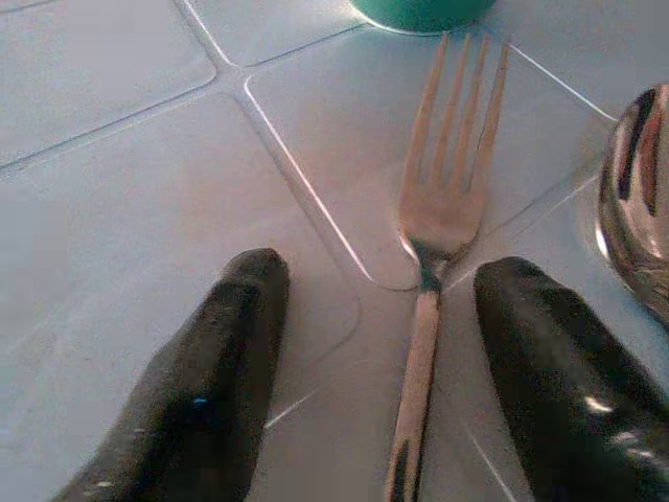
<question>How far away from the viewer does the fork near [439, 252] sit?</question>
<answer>0.108 m</answer>
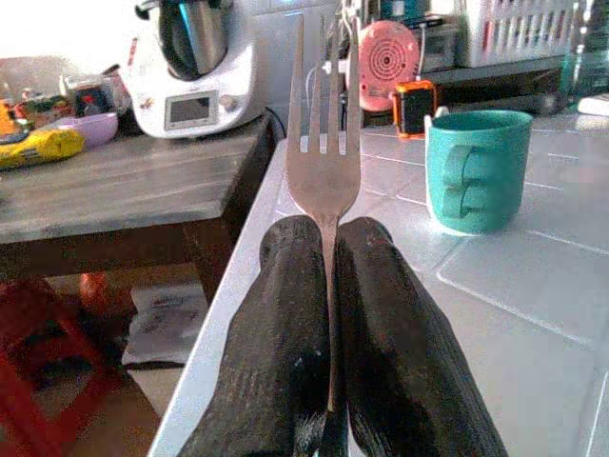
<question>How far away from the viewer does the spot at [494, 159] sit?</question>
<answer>0.280 m</answer>
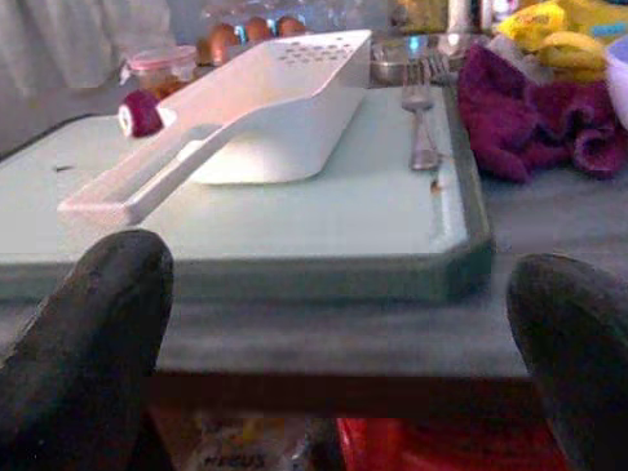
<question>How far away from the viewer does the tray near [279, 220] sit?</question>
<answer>0.264 m</answer>
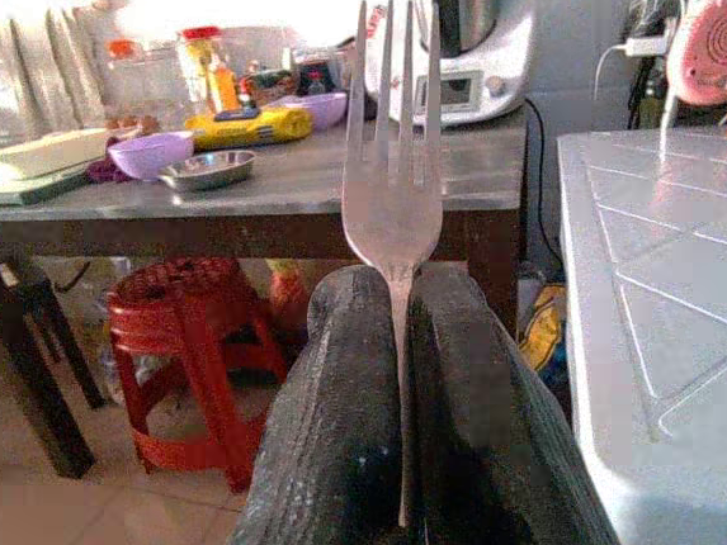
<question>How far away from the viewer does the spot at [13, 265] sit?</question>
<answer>1.264 m</answer>
